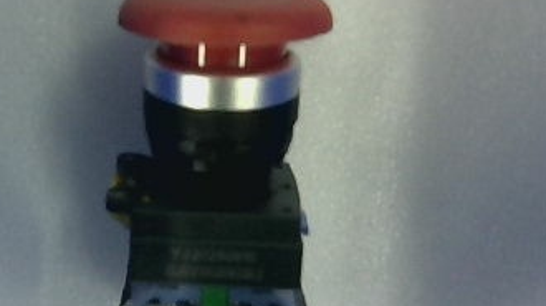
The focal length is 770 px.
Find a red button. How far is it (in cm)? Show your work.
Pixel: (212, 25)
Opposite edges: (121, 26), (331, 26)
Span in the image = 331 - 121 = 210 px
Physical span ≈ 3.8 cm
Depth = focal length * physical span / span in the image = 770 * 3.8 / 210 = 13.9 cm
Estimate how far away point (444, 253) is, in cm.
17.8
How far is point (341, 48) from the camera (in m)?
0.166
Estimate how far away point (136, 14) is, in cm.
13.8
